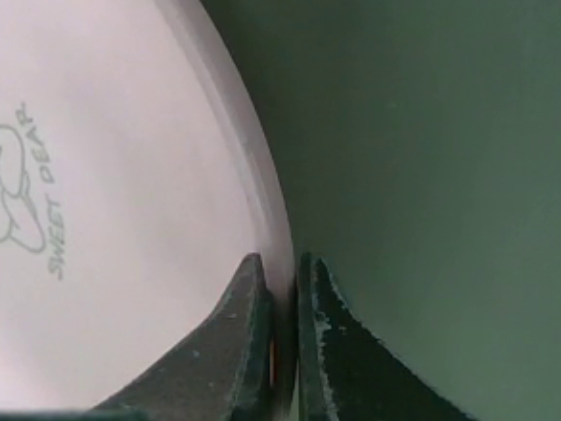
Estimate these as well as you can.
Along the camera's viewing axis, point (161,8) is 15.8 cm out.
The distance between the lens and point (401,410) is 7.7 cm.
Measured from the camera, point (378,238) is 19.8 cm away.
